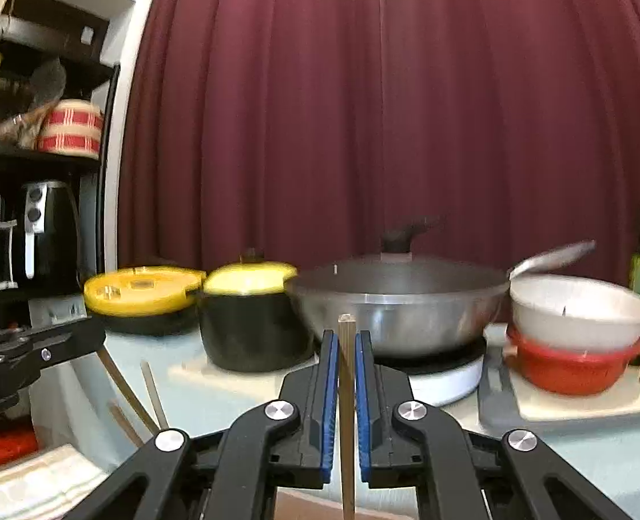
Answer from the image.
estimated depth of point column 88, row 325	155 mm
point-to-point distance point column 147, row 330–point column 88, row 325	567 mm
sensor-to-point column 174, row 90 distance	1060 mm
closer: point column 313, row 507 or point column 218, row 302	point column 313, row 507
